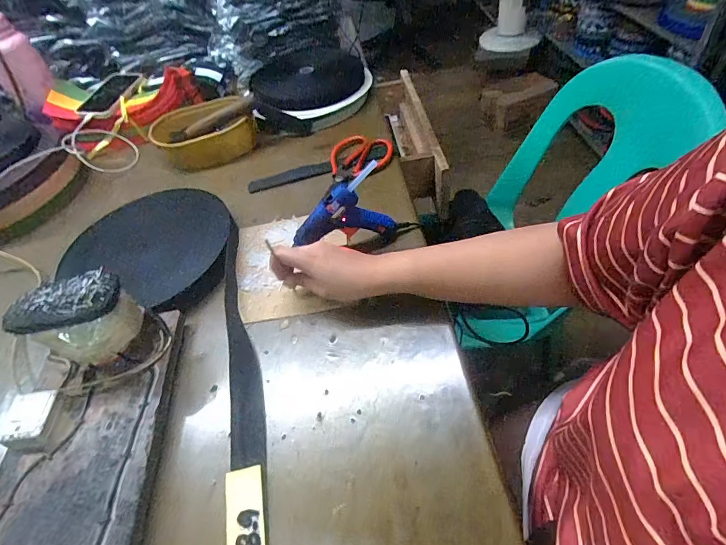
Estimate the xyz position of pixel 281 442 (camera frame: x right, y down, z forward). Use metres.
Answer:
(-0.078, 0.162, 0.374)

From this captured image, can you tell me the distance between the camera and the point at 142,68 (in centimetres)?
83.2

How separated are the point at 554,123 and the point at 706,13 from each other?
71.9 cm

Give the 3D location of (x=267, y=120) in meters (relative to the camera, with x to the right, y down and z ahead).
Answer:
(-0.170, -0.269, 0.692)

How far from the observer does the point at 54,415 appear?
0.378 m

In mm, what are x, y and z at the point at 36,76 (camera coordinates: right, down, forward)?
(-594, -357, 710)

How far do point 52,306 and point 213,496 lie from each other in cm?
22.4

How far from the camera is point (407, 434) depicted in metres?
0.367

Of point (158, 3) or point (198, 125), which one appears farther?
point (158, 3)

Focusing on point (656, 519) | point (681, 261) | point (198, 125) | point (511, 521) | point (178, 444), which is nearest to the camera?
point (656, 519)

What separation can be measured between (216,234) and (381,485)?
14.73 inches

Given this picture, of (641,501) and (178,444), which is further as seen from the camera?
(178,444)

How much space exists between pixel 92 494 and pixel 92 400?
0.303 feet

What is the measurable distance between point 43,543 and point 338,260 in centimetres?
34.4

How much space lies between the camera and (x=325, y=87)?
90.3cm

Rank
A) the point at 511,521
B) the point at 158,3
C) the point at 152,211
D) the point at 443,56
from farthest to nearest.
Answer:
the point at 443,56, the point at 158,3, the point at 152,211, the point at 511,521

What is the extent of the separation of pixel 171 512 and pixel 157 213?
0.389 metres

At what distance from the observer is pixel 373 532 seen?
0.322 metres

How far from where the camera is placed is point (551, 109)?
2.511 ft

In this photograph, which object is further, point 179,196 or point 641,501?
point 179,196

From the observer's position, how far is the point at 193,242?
52.7 centimetres

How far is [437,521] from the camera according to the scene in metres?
0.321

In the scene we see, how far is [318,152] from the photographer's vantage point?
28.44 inches
